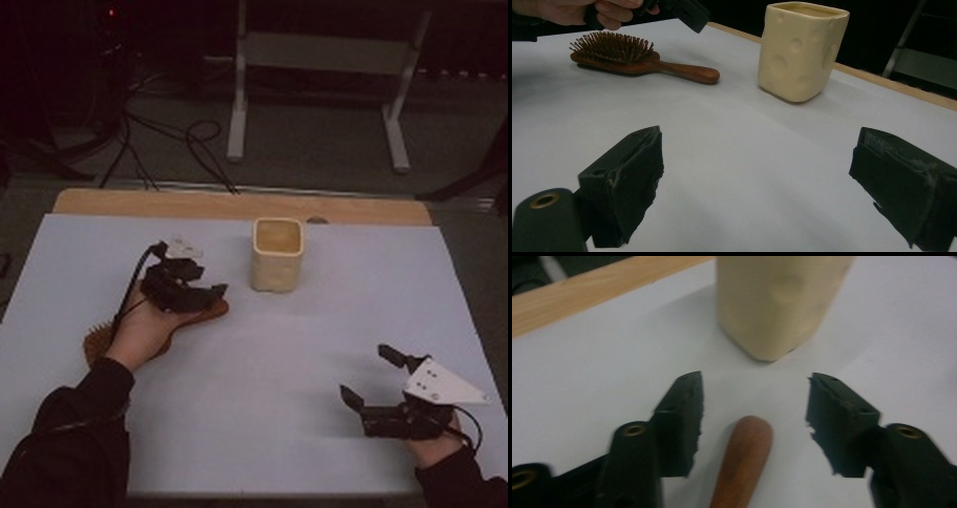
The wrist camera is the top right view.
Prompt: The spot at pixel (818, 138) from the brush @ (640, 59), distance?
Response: 0.280 meters.

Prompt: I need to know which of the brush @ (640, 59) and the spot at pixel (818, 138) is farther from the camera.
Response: The brush @ (640, 59).

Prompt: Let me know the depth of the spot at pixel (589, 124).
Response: 0.248 meters.

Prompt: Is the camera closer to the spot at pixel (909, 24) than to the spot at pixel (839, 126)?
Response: No.

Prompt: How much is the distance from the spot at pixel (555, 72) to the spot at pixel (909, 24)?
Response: 1.668 meters.

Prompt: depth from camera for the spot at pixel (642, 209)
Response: 0.075 meters.

